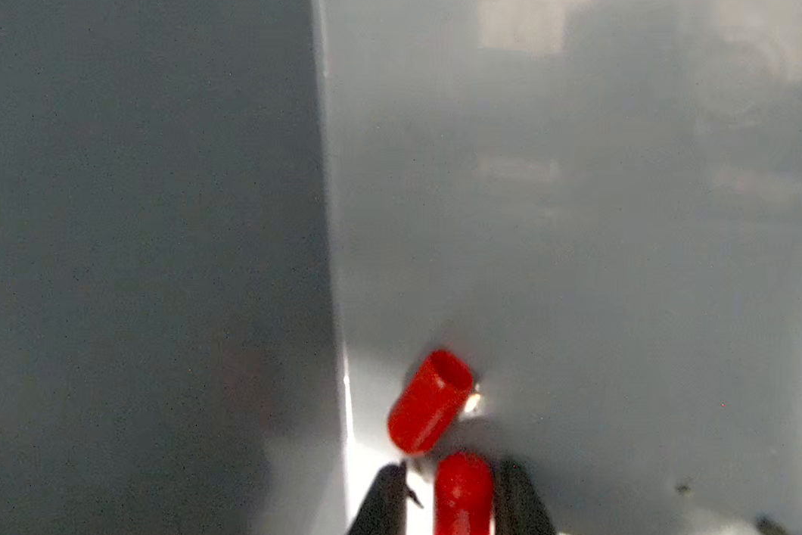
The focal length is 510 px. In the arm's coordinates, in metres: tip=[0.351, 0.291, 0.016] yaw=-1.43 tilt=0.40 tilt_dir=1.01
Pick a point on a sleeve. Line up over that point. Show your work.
Sleeve: pixel (462, 505)
Spot straight below the gripper: (458, 494)
Error right in the image ≈ 0.001 m
Error up in the image ≈ 0.001 m
Image right, in the arm's axes = (cos(yaw), sin(yaw)) = (cos(-1.43), sin(-1.43)) = (0.140, -0.990)
Image up, in the arm's axes = (-sin(yaw), cos(yaw)) = (0.990, 0.140)
Move = error right × image right + error up × image up = 0.001 × (0.140, -0.990) + 0.001 × (0.990, 0.140) = (0.001, -0.001) m
New position = tip + move = (0.351, 0.291) + (0.001, -0.001) = (0.352, 0.290) m
Distance to move = √(0.001² + (-0.001)²) = 0.001 m
Lined up already (within 0.02 m)? 0.001 < 0.02, so yes
